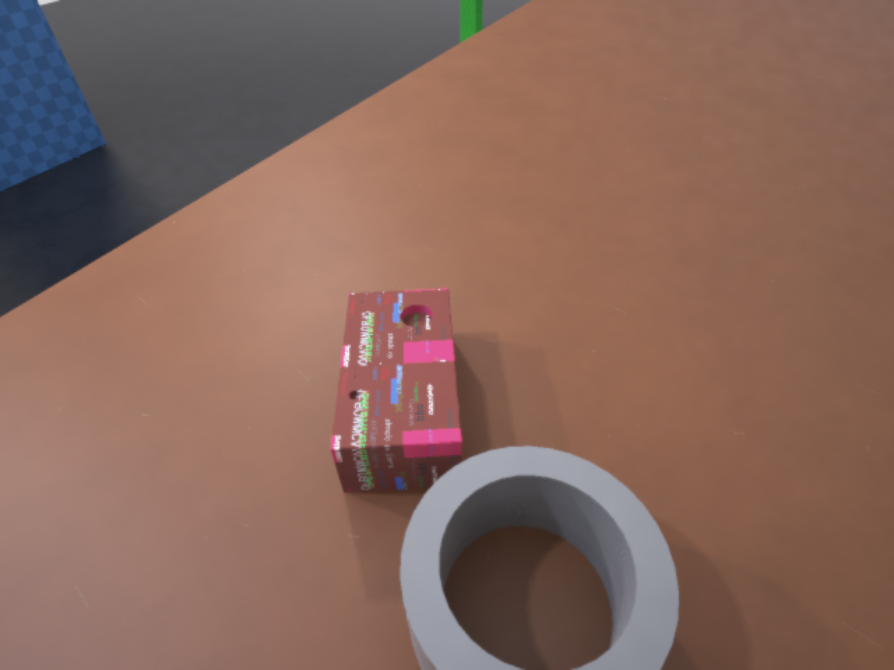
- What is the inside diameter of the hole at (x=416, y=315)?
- 0.8 in.
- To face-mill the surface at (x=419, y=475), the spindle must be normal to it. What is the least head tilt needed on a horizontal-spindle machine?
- 0 deg.
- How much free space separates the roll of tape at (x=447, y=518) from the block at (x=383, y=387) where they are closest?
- 0.5 in.
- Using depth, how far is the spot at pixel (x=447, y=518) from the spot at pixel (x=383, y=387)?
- 3.3 in.
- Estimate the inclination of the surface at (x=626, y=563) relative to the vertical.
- 1 deg.
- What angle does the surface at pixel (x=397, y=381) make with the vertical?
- 90 deg.
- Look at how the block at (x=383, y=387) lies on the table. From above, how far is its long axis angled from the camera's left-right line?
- 87 deg.
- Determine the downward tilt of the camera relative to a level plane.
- 44 deg.
